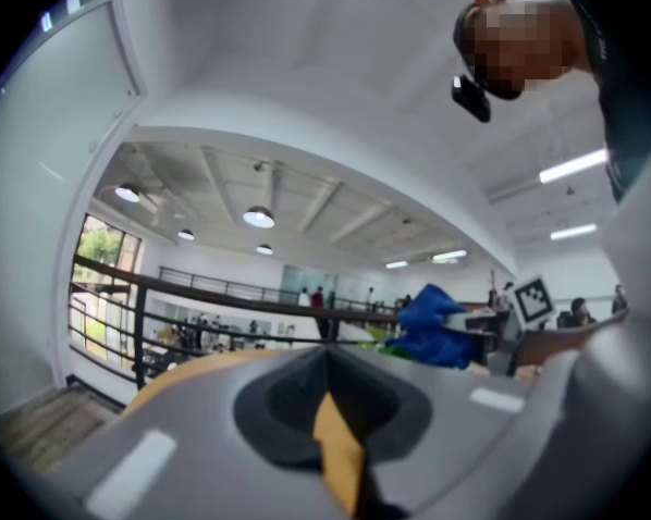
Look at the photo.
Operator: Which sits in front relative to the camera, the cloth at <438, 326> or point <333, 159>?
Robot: cloth at <438, 326>
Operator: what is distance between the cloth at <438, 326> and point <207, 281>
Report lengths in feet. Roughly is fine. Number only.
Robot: 22
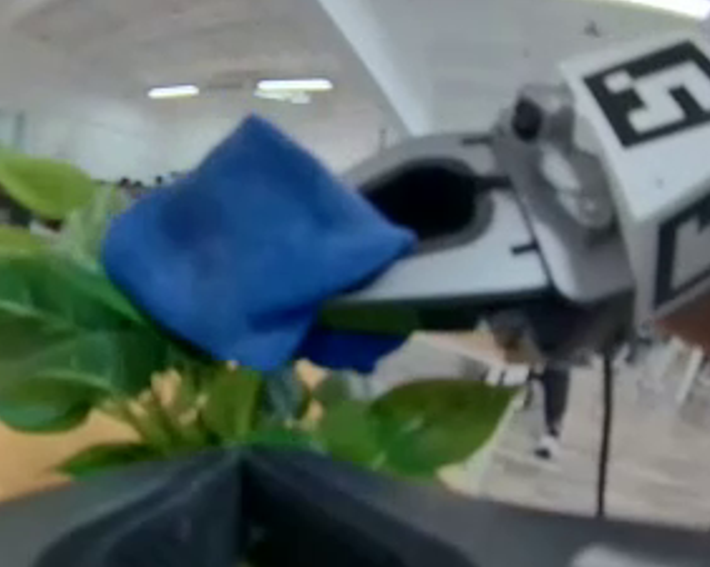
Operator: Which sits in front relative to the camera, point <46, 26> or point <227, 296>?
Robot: point <227, 296>
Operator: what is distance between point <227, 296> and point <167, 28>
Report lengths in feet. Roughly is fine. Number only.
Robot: 19
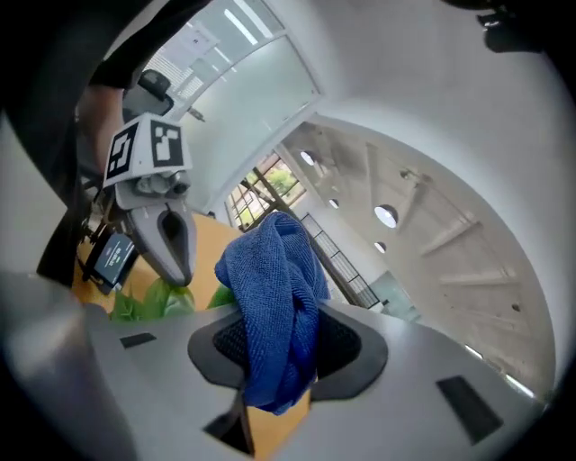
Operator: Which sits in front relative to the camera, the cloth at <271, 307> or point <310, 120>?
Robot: cloth at <271, 307>
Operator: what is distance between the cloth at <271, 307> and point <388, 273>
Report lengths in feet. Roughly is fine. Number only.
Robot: 21
